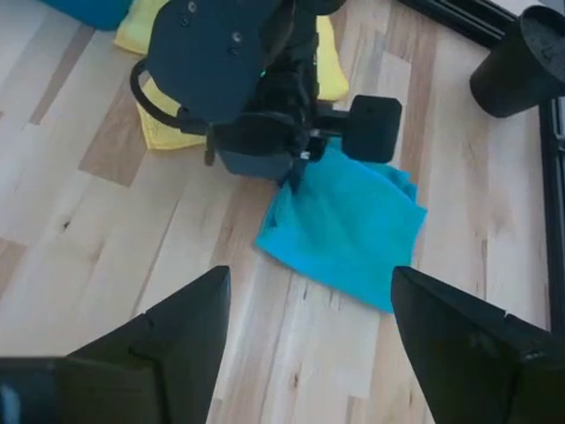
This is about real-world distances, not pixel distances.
The distance separating point (127, 297) and point (378, 360) is roughly 0.234 m.
Between point (146, 225) and point (414, 44), the more distant from the lens is point (414, 44).
The scene depth at point (496, 219) is 0.474 m.
The real-world distance between point (496, 219) and point (414, 44) is approximately 0.261 m.
Measured point to point, point (378, 137) and point (478, 383) are 0.244 m apart.
The scene depth at point (127, 297) is 0.305 m.
As far as I can tell, point (378, 360) is 0.361 m from the camera.
